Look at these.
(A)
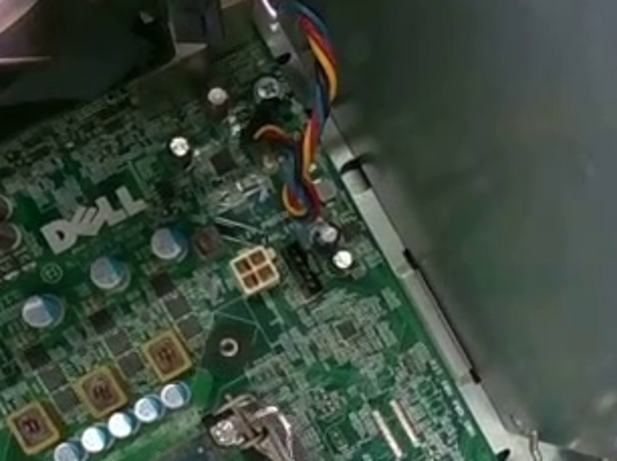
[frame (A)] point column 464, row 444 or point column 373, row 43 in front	point column 373, row 43
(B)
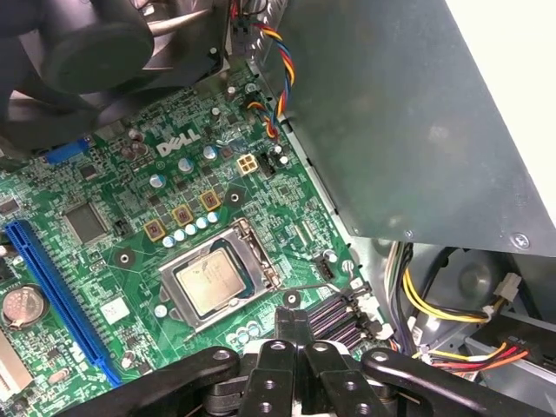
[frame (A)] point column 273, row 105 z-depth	0.22 m
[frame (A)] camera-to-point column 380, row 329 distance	0.22 m
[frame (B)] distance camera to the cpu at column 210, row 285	0.21 m
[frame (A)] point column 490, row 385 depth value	0.22 m
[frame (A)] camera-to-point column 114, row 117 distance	0.22 m
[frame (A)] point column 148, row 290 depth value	0.22 m
